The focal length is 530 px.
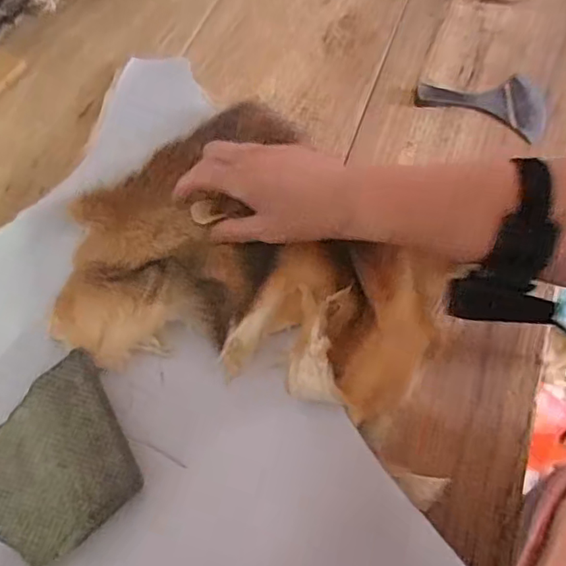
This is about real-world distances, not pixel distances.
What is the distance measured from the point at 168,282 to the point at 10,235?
15.4 centimetres

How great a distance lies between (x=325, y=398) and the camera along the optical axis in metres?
0.381

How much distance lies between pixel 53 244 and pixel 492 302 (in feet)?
1.180

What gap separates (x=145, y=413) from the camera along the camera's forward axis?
400 millimetres

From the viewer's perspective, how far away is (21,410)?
1.215 ft

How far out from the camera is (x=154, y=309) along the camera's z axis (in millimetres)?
420

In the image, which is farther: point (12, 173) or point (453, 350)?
point (12, 173)

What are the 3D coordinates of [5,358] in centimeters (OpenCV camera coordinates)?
(-22.9, 6.2, 41.9)

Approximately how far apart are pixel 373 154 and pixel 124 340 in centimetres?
29.8

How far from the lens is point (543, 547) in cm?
27.5

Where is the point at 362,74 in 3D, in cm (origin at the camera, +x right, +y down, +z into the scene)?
(8.4, -22.6, 57.2)

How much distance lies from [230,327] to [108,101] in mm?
270

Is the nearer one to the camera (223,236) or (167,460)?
(167,460)

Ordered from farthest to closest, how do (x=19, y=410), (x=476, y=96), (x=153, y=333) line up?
(x=476, y=96) → (x=153, y=333) → (x=19, y=410)

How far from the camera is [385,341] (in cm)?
40.5

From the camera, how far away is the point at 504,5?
617 mm

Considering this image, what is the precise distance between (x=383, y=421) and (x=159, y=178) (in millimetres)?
274

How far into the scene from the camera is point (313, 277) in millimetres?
446

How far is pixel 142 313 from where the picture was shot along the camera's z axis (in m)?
0.420

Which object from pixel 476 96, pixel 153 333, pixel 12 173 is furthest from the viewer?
pixel 476 96

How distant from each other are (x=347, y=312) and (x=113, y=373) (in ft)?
0.631

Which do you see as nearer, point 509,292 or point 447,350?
point 509,292

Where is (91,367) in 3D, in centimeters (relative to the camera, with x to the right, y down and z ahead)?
(-14.6, 6.5, 39.3)
